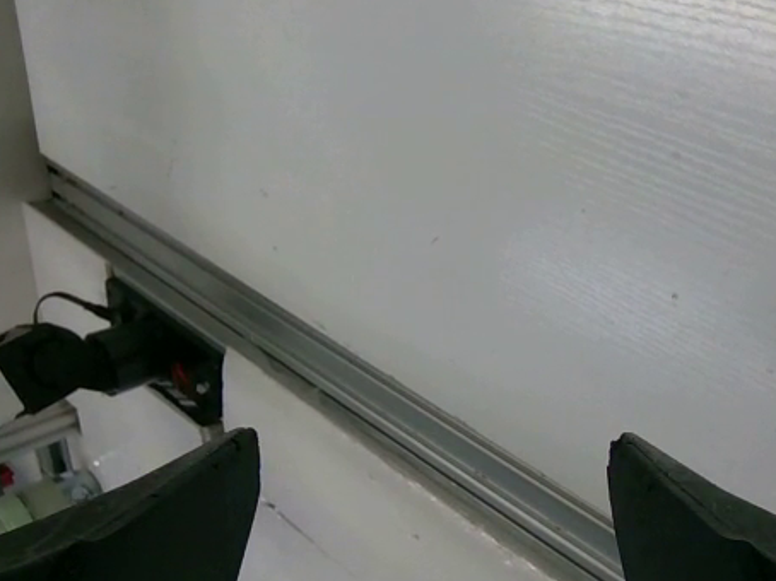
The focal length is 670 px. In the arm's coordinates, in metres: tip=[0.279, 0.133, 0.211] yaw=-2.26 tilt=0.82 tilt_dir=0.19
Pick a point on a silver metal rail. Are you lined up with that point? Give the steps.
Silver metal rail: at (513, 499)
Where the gripper would land if lowered vertically: (736, 272)
Offset right in the picture ≈ -0.117 m
Offset up in the picture ≈ -0.171 m
Picture right, in the arm's axes = (cos(yaw), sin(yaw)) = (cos(-2.26), sin(-2.26)) = (-0.636, -0.772)
Picture up, in the arm's axes = (-sin(yaw), cos(yaw)) = (0.772, -0.636)
Move = offset right × picture right + offset up × picture up = -0.117 × (-0.636, -0.772) + (-0.171) × (0.772, -0.636) = (-0.058, 0.199) m
Goal = tip + move = (0.279, 0.133) + (-0.058, 0.199) = (0.221, 0.332) m
Length of the move = √((-0.058)² + 0.199²) = 0.207 m
Lined up (within 0.02 m)? 0.207 ≥ 0.02, so no
